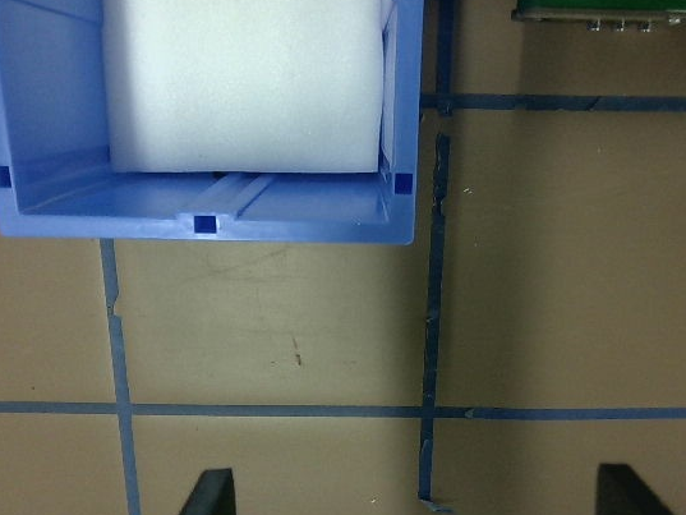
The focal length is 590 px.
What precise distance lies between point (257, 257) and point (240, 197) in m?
0.11

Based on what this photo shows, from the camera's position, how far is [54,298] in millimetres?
452

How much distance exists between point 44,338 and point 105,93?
0.20 metres

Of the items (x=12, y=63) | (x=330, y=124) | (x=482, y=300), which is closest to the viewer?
(x=12, y=63)

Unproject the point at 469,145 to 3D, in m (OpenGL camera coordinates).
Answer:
(0.088, 0.078, -0.407)

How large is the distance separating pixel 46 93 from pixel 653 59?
0.37 m

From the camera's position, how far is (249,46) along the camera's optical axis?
1.204ft

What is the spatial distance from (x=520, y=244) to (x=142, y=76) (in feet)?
0.91

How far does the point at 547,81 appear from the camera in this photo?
1.289 feet

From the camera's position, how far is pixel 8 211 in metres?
0.29

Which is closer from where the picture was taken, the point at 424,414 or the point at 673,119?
the point at 673,119

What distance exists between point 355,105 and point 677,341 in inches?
11.89

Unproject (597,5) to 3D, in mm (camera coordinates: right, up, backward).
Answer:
(138, 136, -316)

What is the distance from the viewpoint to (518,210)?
0.42m

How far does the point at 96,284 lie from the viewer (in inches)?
17.63

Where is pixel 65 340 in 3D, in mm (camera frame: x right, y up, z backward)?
(-213, -64, -462)

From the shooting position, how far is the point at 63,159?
33.0cm

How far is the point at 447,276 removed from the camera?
434 millimetres

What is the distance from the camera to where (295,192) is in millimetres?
351

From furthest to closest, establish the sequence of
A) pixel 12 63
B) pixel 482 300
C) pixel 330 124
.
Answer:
pixel 482 300 → pixel 330 124 → pixel 12 63

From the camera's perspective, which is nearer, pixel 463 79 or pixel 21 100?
pixel 21 100

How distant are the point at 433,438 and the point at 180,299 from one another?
227mm
